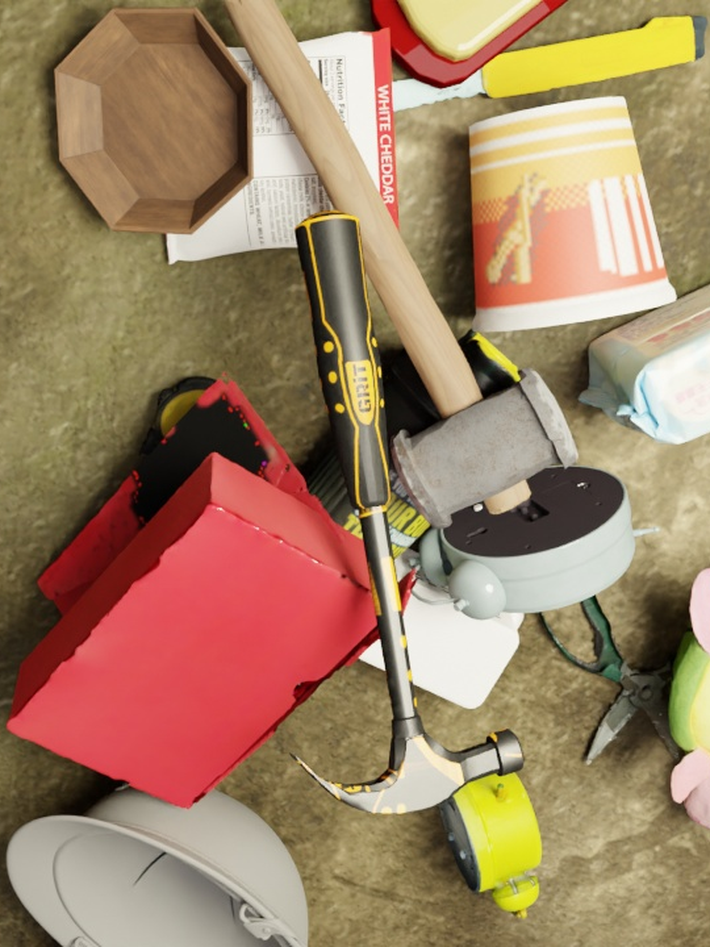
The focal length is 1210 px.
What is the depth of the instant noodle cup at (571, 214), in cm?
73.3
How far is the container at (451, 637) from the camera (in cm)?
83.1
